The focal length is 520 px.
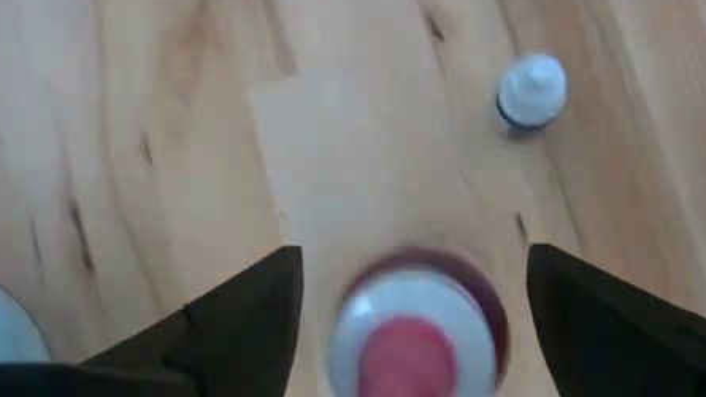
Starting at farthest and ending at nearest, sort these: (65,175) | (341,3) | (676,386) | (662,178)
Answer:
(65,175), (341,3), (662,178), (676,386)

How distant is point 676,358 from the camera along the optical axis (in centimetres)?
6.1

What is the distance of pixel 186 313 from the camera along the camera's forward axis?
7.6 cm

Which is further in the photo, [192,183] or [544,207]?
[192,183]

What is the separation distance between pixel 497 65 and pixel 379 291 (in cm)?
11.9

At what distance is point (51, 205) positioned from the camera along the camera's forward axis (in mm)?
207

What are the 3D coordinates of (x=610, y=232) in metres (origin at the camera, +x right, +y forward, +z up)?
(0.083, 0.163, -0.011)

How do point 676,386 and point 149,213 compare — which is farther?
point 149,213

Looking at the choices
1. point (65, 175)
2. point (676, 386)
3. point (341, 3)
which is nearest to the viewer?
point (676, 386)

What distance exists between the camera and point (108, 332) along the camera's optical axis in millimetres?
199

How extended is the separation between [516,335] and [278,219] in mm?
91

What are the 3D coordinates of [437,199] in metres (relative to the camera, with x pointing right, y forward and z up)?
(0.029, 0.175, 0.000)

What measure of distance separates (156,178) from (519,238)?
135 mm

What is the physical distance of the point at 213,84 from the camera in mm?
195

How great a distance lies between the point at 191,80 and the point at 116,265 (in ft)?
0.250

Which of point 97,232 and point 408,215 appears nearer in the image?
point 408,215

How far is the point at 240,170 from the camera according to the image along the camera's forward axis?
19.1cm

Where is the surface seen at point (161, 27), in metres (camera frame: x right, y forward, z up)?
(-0.075, 0.201, 0.067)

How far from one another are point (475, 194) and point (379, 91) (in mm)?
49

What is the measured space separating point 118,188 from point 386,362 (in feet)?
0.534

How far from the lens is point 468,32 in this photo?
0.175m

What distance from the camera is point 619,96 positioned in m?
0.164

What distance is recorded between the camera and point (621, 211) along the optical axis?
0.162m
